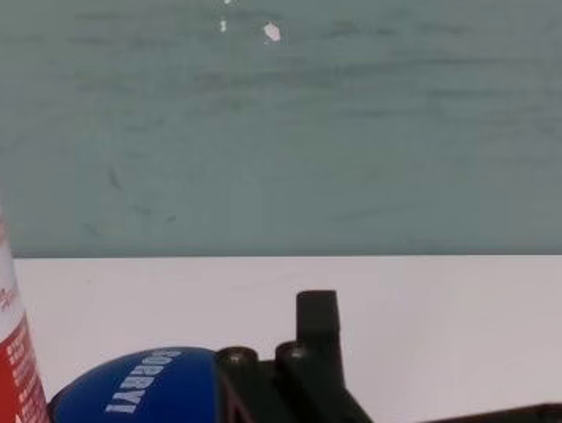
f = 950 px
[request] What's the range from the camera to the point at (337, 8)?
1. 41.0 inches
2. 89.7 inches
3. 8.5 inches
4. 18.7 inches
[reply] 4. 18.7 inches
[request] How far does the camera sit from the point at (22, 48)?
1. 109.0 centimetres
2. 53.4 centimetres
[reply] 2. 53.4 centimetres
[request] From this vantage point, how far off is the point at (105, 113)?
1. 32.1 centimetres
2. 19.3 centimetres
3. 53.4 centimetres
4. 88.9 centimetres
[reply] 3. 53.4 centimetres
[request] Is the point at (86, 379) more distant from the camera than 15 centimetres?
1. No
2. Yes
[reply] 2. Yes
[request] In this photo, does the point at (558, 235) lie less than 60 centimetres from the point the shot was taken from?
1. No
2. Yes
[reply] 2. Yes
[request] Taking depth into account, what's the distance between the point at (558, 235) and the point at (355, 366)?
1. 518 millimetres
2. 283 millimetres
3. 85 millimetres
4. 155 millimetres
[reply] 4. 155 millimetres
